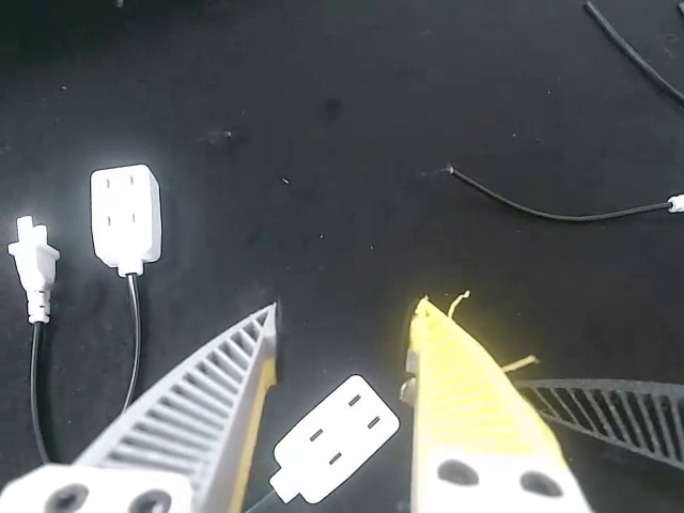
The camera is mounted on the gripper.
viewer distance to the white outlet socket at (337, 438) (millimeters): 219
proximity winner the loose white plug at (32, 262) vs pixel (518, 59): loose white plug at (32, 262)
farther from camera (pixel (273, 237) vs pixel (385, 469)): pixel (273, 237)
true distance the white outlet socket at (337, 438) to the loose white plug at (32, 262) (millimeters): 174
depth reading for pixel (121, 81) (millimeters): 327
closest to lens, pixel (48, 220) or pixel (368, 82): pixel (48, 220)
